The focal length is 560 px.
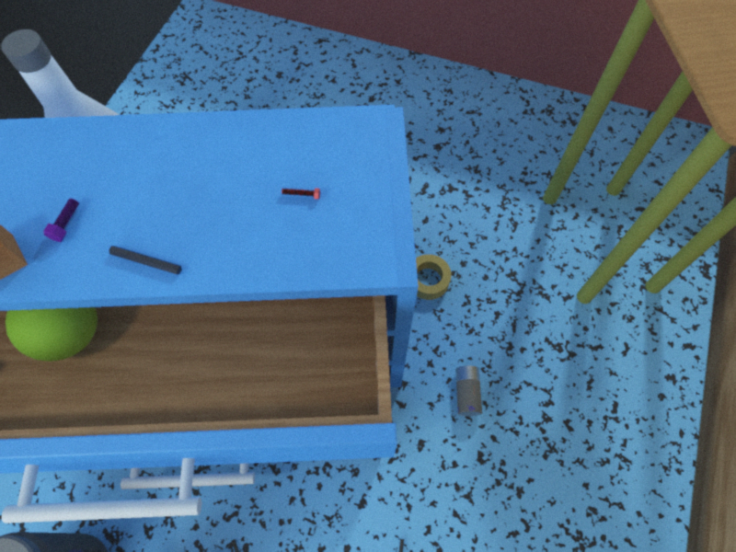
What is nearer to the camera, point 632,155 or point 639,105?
point 632,155

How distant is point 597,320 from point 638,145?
0.209 m

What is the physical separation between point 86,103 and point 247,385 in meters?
0.302

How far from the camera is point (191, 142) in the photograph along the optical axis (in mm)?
432

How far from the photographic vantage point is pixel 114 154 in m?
0.428

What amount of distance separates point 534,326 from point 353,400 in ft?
1.010

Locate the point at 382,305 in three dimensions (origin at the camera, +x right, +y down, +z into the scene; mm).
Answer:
(10, 22, 401)

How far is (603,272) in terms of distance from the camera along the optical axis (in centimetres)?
59.5

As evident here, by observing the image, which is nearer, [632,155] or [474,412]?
[474,412]

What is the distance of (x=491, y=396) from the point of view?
0.618 meters

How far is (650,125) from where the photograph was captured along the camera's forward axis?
2.019 feet

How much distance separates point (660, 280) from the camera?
64.2 centimetres

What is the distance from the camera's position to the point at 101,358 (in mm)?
445

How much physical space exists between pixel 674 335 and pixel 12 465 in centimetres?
65.8

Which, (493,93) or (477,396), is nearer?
(477,396)

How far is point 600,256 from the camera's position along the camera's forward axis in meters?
0.691

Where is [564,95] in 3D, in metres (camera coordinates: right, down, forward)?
(0.285, -0.262, 0.804)

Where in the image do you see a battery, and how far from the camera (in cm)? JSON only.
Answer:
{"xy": [468, 391], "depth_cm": 59.4}

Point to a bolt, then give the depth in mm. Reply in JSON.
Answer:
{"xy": [61, 222], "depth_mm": 392}
